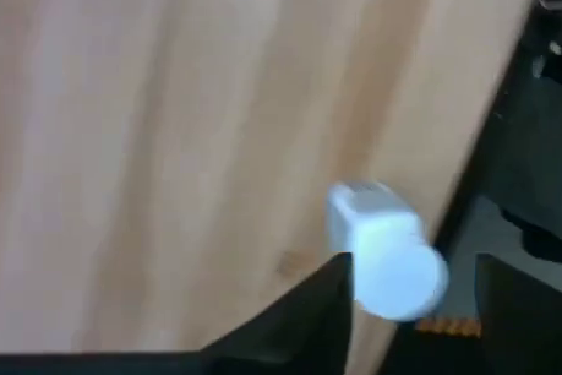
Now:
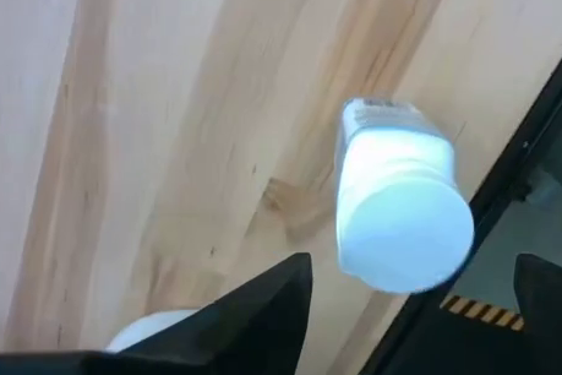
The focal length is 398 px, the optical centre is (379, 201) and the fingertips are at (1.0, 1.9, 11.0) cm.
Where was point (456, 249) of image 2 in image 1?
[428, 285]
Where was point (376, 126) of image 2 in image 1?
[367, 211]
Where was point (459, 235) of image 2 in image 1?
[429, 276]
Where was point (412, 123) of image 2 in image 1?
[389, 204]
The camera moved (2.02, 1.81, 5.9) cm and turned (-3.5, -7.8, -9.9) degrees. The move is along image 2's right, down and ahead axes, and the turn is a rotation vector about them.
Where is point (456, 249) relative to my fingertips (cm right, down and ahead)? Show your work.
Same point in image 1: (428, 285)
Lens distortion: small
Corrected for the turn = (428, 285) rotated by (3.5, 7.8, 9.9) degrees = (470, 274)
Parallax in y = 274 - 249 = 25 px
Pixels from centre = 274 - 201 = 73 px
Depth = (focal length * move down - pixels from centre * move ahead) / parallax = (398 * 1.81 - 73 * 5.9) / 25 = (720.38 - 430.7) / 25 = 289.68 / 25 = 11.6 cm
Right of the camera = (x - centre x) * depth / focal length = (456 - 379) * 11.6 / 398 = 2.2 cm
Down from the camera = (y - centre y) * depth / focal length = (249 - 201) * 11.6 / 398 = 1.4 cm
Offset = (right, down, depth) - fingertips = (2.2, 1.4, 11.6) - (1.0, 1.9, 11.0) = (1.2, -0.5, 0.6) cm
If I closed now, would that point be between the fingertips? maybe
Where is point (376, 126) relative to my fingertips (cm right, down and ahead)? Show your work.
Same point in image 1: (367, 211)
Lens distortion: small
Corrected for the turn = (367, 211) rotated by (3.5, 7.8, 9.9) degrees = (422, 189)
Parallax in y = 189 - 126 = 63 px
Pixels from centre = 189 - 201 = -12 px
Depth = (focal length * move down - pixels from centre * move ahead) / parallax = (398 * 1.81 - (-12) * 5.9) / 63 = (720.38 - (-70.8)) / 63 = 791.18 / 63 = 12.6 cm
Right of the camera = (x - centre x) * depth / focal length = (376 - 379) * 12.6 / 398 = -0.1 cm
Down from the camera = (y - centre y) * depth / focal length = (126 - 201) * 12.6 / 398 = -2.4 cm
Offset = (right, down, depth) - fingertips = (-0.1, -2.4, 12.6) - (1.0, 1.9, 11.0) = (-1.1, -4.3, 1.6) cm
If I closed now, would that point be between the fingertips? no
